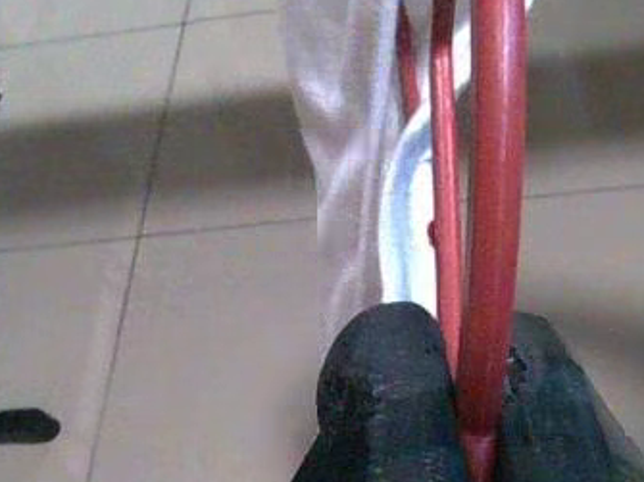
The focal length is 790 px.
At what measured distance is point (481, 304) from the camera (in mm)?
65

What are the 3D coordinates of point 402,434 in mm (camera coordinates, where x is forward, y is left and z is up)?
(64, -7, -17)

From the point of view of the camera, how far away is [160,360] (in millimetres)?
1056

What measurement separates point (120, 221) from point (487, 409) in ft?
3.91

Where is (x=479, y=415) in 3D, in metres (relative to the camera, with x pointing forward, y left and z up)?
(0.066, -0.014, -0.015)

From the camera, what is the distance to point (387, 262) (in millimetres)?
129

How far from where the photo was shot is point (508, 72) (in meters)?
0.06

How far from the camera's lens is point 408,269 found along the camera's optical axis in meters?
0.13

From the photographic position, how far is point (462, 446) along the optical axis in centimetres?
6.5

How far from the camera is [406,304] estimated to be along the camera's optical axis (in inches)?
3.41

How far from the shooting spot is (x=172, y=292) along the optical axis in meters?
1.12

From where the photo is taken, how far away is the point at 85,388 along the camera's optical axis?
1049mm

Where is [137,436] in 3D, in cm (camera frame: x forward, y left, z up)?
(99.4, 23.4, -25.3)
